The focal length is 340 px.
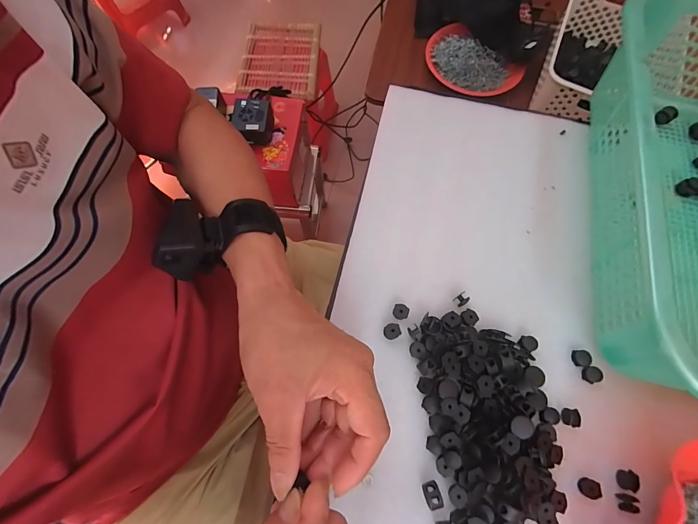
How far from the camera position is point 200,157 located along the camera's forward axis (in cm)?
29.8

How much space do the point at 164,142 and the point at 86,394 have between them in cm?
21.5

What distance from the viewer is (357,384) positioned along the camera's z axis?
199mm

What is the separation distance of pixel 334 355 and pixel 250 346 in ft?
0.178

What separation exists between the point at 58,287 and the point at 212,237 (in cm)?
9.9

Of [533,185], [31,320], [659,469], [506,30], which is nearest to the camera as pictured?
[31,320]

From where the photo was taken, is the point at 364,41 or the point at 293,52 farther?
the point at 364,41

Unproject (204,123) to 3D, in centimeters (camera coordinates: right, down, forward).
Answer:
(-13.4, -12.7, 31.3)

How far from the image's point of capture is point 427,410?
272 mm

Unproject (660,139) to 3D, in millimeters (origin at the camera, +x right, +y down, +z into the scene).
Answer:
(342, -134, 372)

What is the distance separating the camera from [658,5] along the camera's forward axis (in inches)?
12.73

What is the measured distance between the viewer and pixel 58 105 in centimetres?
21.3

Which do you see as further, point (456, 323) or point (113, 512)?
point (113, 512)

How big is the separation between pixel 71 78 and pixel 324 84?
1.028m

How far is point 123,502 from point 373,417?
34.4cm

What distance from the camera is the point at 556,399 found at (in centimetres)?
27.5

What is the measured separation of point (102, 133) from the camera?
239 mm

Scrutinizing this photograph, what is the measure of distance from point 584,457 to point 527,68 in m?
0.717

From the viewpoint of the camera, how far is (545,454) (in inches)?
10.10

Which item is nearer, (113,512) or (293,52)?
(113,512)

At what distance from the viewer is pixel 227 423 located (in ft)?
1.295

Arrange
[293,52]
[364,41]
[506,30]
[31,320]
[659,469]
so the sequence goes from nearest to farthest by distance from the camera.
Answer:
[31,320], [659,469], [506,30], [293,52], [364,41]

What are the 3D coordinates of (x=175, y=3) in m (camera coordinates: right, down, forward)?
(-0.735, -1.096, 1.439)
